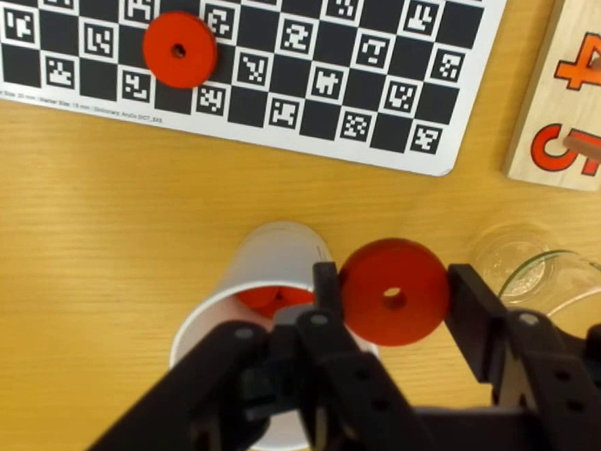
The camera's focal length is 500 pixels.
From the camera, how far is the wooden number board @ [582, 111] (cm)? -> 27.0 cm.
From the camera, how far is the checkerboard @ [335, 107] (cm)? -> 27.3 cm.
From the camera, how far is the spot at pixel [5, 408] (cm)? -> 35.7 cm.
